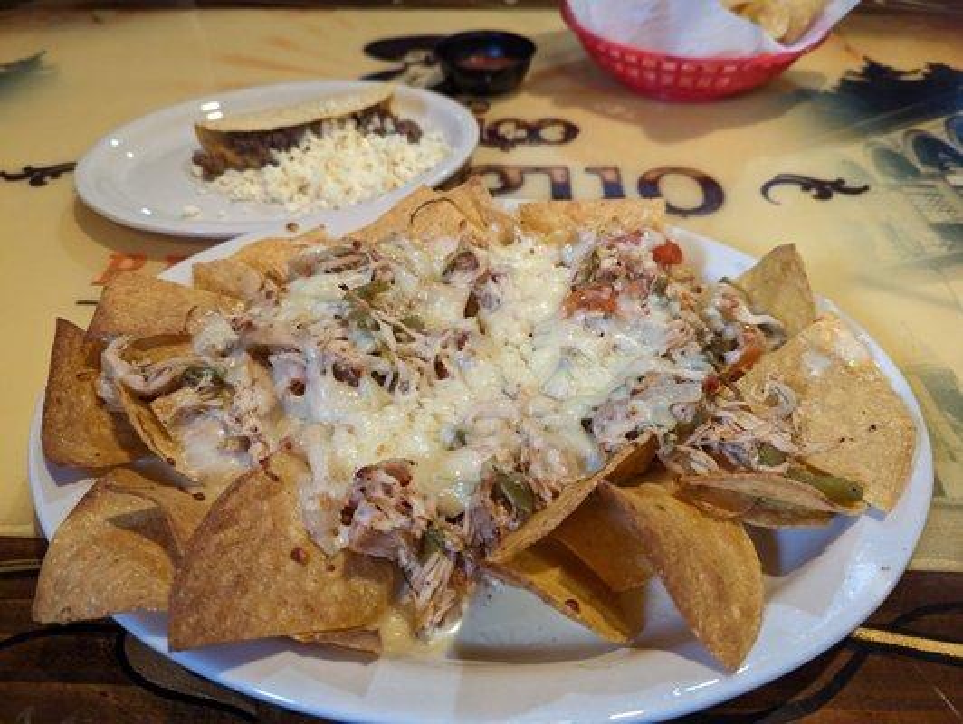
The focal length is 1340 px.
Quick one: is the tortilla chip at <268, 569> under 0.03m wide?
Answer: No
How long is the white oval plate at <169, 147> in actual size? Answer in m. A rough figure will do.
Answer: 0.22m
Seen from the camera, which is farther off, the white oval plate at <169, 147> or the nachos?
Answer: The white oval plate
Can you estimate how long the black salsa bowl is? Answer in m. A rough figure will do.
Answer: 0.06m
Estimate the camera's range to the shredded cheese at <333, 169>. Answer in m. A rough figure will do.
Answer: 0.72m
